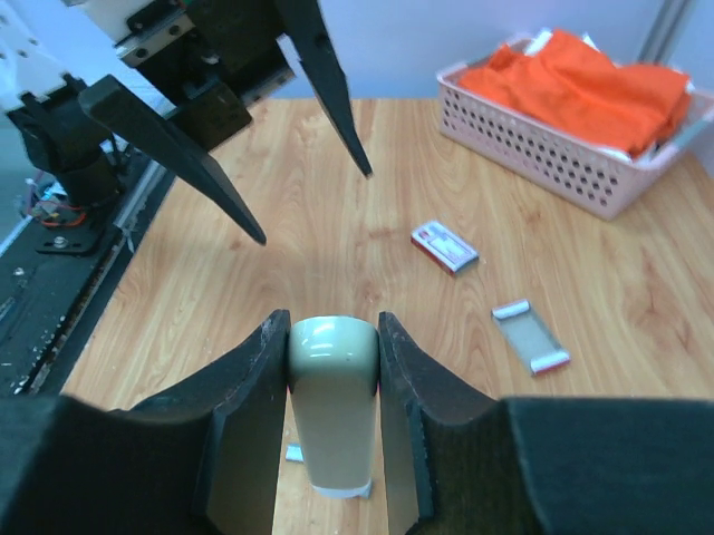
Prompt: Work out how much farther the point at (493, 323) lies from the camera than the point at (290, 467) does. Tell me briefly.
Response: Estimated 83 mm.

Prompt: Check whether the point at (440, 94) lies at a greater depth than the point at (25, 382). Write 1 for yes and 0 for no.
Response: 1

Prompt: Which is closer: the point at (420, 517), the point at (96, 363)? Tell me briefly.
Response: The point at (420, 517), by the look of it.

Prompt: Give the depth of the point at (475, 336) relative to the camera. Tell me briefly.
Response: Close to 413 mm.

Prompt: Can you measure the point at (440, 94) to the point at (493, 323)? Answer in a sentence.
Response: The distance is about 342 mm.

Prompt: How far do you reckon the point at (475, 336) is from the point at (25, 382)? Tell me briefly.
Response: Roughly 420 mm.

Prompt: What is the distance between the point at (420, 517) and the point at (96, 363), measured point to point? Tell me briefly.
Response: About 421 mm apart.

